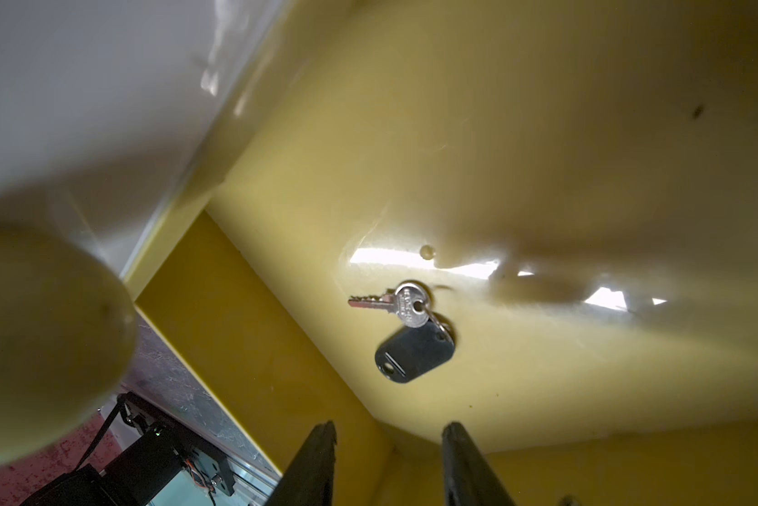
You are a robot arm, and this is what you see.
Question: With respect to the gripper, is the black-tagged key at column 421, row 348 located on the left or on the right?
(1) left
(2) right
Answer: (2) right

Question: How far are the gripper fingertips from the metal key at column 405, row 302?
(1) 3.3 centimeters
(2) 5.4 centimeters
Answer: (2) 5.4 centimeters

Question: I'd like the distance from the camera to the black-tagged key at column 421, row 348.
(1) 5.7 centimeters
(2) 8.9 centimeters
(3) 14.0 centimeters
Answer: (3) 14.0 centimeters

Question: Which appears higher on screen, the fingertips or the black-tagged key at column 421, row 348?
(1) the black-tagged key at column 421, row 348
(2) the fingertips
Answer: (1) the black-tagged key at column 421, row 348

